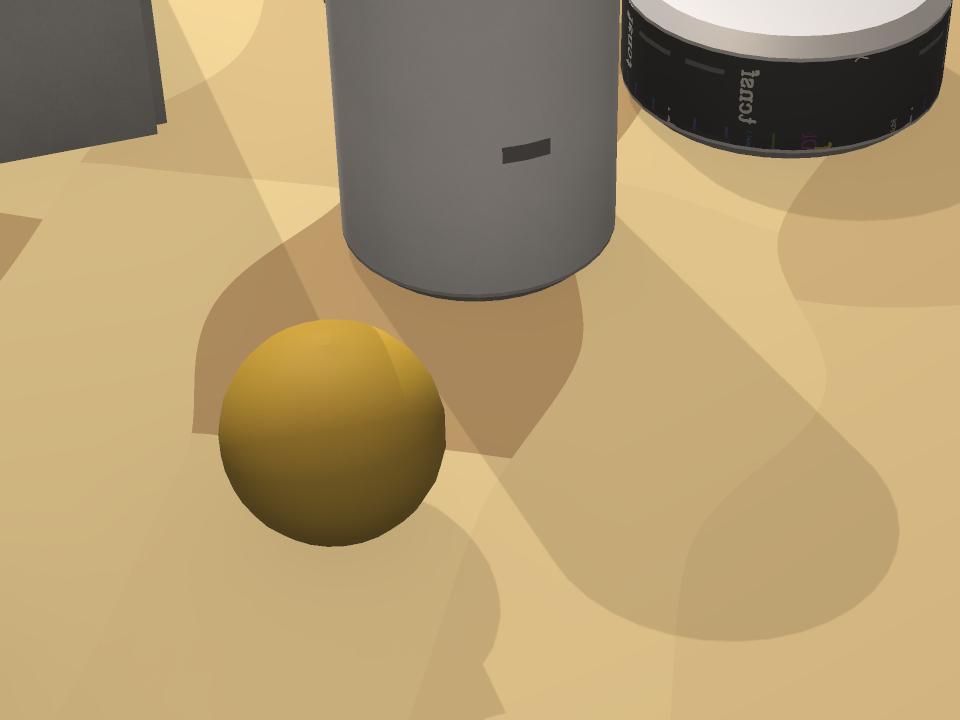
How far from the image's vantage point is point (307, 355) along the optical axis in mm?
394

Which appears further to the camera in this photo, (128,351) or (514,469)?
(128,351)

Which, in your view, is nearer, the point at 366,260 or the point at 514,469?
the point at 514,469

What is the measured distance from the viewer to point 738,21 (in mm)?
514

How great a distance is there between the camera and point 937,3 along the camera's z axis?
52.4 centimetres

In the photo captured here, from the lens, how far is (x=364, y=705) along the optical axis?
1.255 ft

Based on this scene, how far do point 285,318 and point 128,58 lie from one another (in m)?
0.096

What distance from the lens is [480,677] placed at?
38.8 cm

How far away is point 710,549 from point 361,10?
5.35 inches

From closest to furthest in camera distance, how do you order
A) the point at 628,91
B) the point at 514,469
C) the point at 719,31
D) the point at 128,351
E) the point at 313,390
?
the point at 313,390 < the point at 514,469 < the point at 128,351 < the point at 719,31 < the point at 628,91

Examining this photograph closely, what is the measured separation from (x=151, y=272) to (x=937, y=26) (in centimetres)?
20.5

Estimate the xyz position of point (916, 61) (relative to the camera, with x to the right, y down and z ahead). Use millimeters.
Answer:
(109, -75, 521)

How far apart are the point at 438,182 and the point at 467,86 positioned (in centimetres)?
2.6

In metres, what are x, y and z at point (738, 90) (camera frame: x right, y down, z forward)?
(0.064, -0.067, 0.516)

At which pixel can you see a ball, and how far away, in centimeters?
(332, 432), 38.8 centimeters

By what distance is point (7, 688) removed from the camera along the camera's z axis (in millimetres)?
388

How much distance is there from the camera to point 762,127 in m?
0.520

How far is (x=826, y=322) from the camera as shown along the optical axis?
473mm
